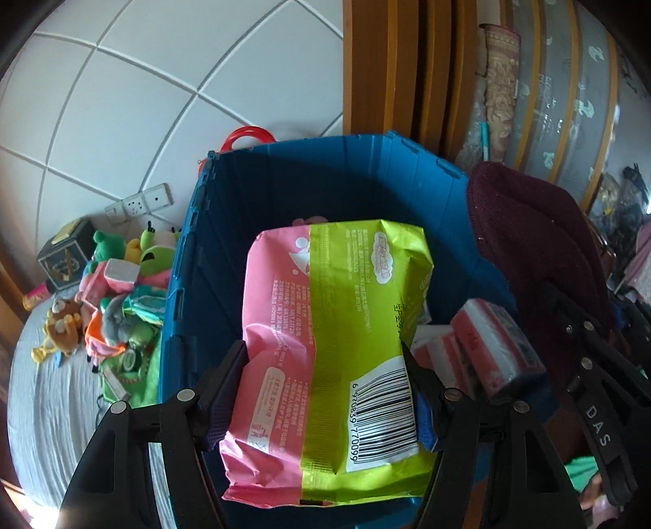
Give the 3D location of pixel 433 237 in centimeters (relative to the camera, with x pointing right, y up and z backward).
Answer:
(20.6, 7.4, -42.5)

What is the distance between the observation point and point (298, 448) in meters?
0.073

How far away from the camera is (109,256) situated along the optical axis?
1.660 ft

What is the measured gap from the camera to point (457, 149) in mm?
790

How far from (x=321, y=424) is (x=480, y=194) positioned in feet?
0.433

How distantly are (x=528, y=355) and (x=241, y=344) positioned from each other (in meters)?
0.278

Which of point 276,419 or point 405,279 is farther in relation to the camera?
point 405,279

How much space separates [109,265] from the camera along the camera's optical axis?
1.365ft

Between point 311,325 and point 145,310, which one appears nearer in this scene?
point 311,325

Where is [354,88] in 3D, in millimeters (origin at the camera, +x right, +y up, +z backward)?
(97, 546, -570)

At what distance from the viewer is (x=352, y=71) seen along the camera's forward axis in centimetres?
52.7

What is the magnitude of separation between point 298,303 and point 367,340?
0.107 feet

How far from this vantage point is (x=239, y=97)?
57.2 centimetres

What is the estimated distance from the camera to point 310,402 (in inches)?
3.38

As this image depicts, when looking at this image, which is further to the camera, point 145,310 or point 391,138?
point 391,138

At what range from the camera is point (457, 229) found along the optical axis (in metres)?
0.359

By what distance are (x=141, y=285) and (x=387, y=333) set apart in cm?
56.0

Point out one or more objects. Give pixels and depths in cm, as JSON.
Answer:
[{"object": "blue crate", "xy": [309, 179], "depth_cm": 52.6}, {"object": "pink-and-green packet", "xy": [329, 325], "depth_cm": 10.3}]
